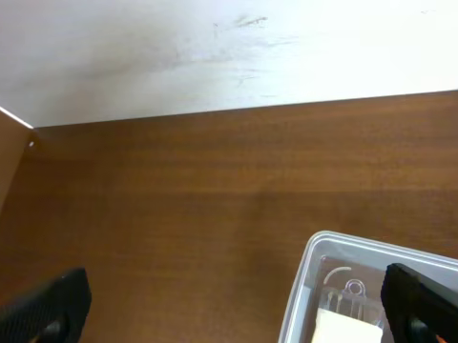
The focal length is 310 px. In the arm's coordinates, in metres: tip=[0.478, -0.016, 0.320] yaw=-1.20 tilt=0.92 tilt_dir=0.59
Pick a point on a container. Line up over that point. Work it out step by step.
Container: at (346, 260)
Going straight down, the gripper lands at: (310, 308)
Gap right in the image ≈ 0.050 m
Gap up in the image ≈ 0.056 m
Image right, in the arm's axes = (cos(yaw), sin(yaw)) = (cos(-1.20), sin(-1.20)) = (0.362, -0.932)
Image up, in the arm's axes = (-sin(yaw), cos(yaw)) = (0.932, 0.362)
Move = gap right × image right + gap up × image up = 0.050 × (0.362, -0.932) + 0.056 × (0.932, 0.362) = (0.070, -0.026) m
Target = tip + move = (0.478, -0.016) + (0.070, -0.026) = (0.548, -0.042) m
Distance to move = √(0.070² + (-0.026)²) = 0.075 m
Lined up to begin with (within 0.02 m)? 0.075 ≥ 0.02, so no
